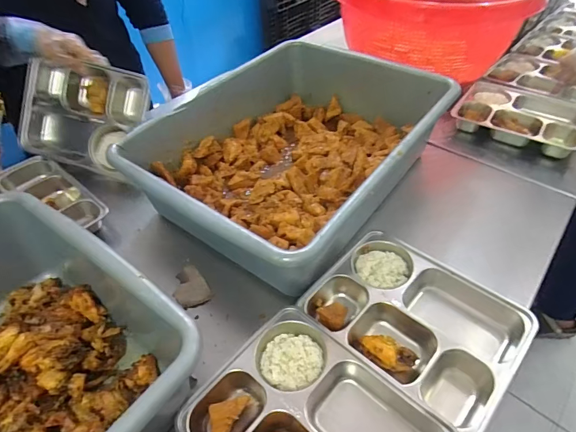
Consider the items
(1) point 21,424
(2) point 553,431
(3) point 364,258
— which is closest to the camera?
(1) point 21,424

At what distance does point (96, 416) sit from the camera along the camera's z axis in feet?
1.536

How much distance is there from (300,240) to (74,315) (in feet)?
1.217

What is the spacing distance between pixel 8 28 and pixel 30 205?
18.42 inches

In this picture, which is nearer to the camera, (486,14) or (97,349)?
(97,349)

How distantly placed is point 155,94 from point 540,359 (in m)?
1.675

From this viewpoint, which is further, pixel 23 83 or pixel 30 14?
pixel 30 14

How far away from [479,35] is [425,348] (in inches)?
36.71

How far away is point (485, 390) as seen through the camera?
0.500 meters

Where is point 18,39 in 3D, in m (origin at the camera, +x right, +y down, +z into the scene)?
(-0.567, -0.372, 0.803)

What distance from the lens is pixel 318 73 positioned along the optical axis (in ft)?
3.289

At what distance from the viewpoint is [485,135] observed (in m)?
0.933

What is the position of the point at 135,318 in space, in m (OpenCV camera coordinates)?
(-0.226, 0.151, 0.564)

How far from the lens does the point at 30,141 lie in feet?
2.929

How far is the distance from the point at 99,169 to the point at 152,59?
54.4 centimetres

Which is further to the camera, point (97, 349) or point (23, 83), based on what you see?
point (23, 83)

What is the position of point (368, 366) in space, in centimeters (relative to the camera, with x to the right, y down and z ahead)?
(10.5, 19.6, 49.3)

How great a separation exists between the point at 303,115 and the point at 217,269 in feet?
1.701

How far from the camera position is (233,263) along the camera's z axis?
67.6 centimetres

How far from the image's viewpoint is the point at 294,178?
80.1cm

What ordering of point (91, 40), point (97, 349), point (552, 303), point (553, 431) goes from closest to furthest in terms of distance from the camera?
point (97, 349) < point (91, 40) < point (553, 431) < point (552, 303)

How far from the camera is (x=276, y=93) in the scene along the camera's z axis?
1.056 m

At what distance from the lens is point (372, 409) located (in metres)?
0.513
